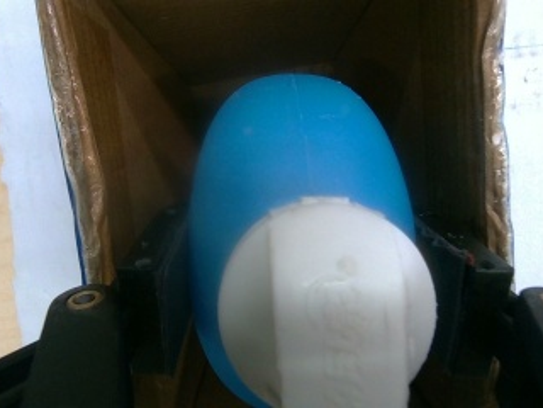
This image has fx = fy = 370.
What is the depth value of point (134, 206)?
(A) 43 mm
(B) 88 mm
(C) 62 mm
B
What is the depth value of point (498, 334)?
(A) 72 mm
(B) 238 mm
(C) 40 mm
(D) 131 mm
A
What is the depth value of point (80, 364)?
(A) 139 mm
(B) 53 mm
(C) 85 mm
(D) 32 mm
B
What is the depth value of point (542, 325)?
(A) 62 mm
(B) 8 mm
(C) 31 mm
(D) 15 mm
A
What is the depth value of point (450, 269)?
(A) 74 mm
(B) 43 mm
A
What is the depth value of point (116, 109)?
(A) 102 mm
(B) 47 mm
A
